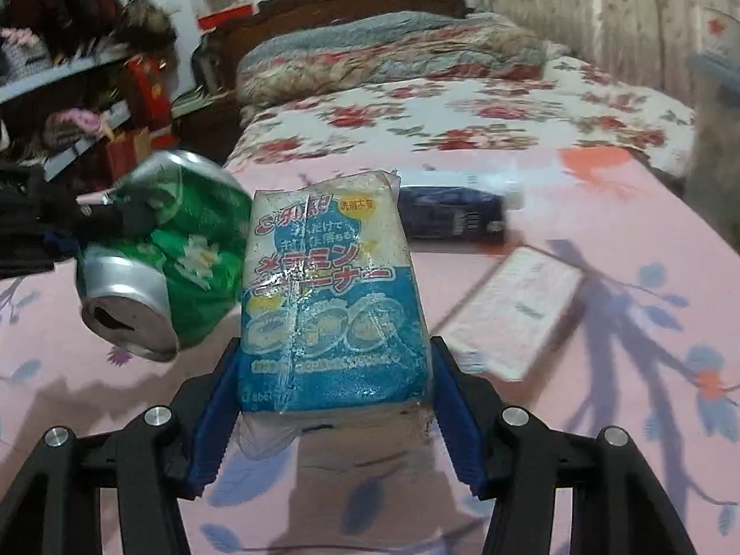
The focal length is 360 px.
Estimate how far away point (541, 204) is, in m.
0.323
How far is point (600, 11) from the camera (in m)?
0.944
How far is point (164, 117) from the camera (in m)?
1.769
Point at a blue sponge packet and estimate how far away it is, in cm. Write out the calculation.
Position in the image: (330, 294)
Endpoints: (242, 299), (417, 286)
Size in the image = √((417 − 242)² + (299 − 286)²) = 175 px
Actual size ≈ 5.4 cm
Depth = focal length × actual size ÷ size in the image = 360 × 5.4 ÷ 175 = 11.1 cm
